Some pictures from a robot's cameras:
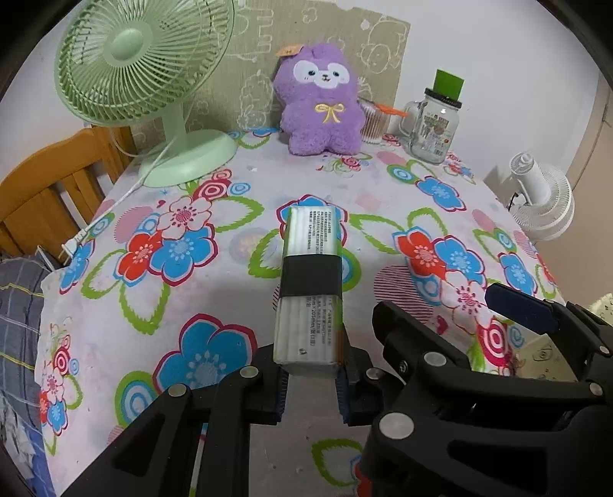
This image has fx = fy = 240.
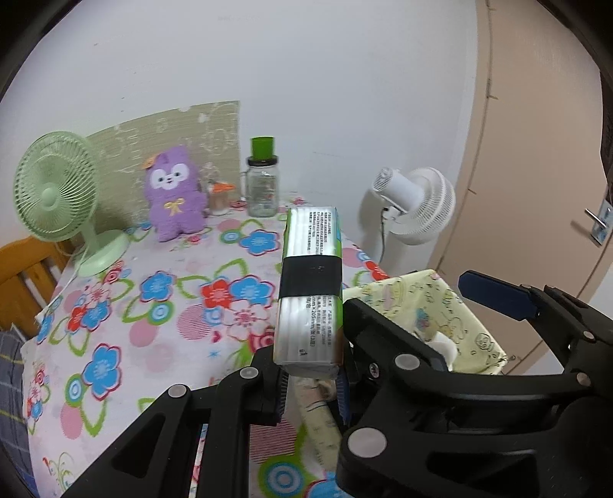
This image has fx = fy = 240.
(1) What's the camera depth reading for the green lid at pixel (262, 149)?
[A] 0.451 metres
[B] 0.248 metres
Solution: [A]
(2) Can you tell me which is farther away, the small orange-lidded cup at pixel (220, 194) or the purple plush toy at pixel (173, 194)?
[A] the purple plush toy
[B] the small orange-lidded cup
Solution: [B]
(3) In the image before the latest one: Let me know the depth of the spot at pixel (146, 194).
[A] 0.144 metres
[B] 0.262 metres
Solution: [B]
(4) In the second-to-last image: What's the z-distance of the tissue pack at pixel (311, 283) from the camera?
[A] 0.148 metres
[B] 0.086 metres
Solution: [B]
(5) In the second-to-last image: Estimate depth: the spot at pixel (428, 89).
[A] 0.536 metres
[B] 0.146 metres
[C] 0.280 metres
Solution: [C]
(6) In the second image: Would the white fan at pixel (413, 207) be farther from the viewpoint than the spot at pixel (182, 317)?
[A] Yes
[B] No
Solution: [A]
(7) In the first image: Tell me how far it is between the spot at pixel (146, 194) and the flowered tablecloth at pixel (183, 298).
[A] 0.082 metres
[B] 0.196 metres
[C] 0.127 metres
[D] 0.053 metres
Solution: [B]
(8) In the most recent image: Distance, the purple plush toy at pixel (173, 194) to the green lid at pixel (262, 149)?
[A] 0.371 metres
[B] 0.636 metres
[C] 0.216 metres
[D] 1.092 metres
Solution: [C]
